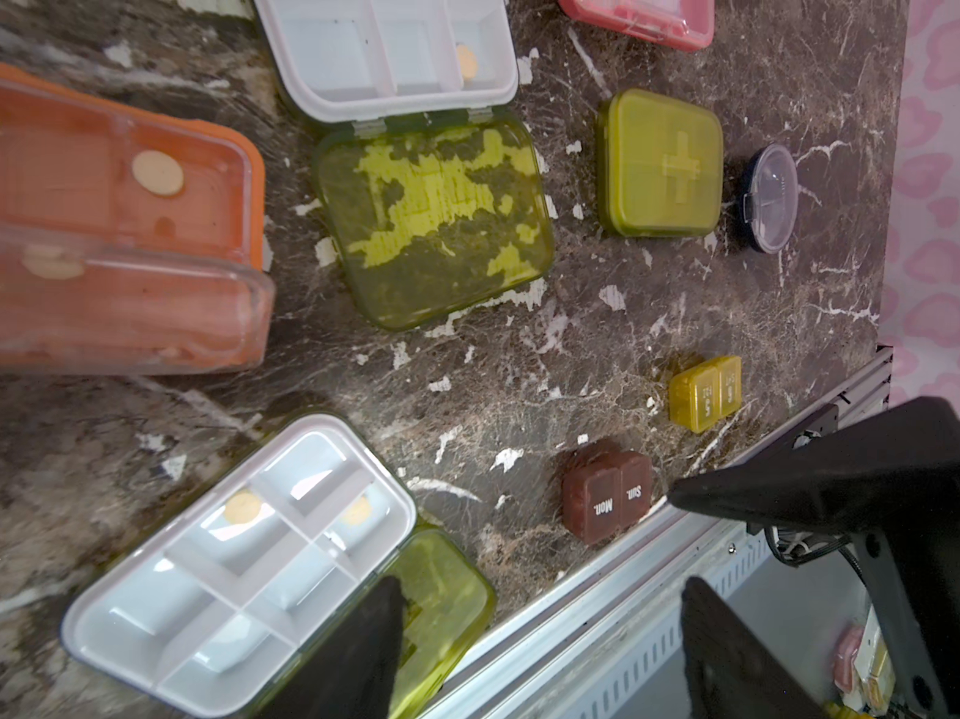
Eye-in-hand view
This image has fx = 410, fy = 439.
As viewed from the wrist camera, by how much is the olive pillbox near (662, 165) above or below the gripper's line? Roughly is fine. Tell me briefly.
=> Approximately 8 cm up.
Give me the in-plane correction for aiming the gripper at the round dark-blue pillbox near (770, 197). Roughly is fine. Answer in a sentence.
=> Adjust 18 cm to the right and 5 cm up.
What is the forward (approach-axis) distance from the jaw tips to the olive pillbox near (662, 165)? Roughly is fine. Tell me briefly.
=> Roughly 19 cm.
How far left or right of the fingertips is the olive pillbox near (662, 165)? Roughly is fine. Tell me briefly.
=> Should be 7 cm to the right.
Need depth of the round dark-blue pillbox near (770, 197) from the camera. Roughly is fine. Tell me briefly.
=> Depth: 31 cm.
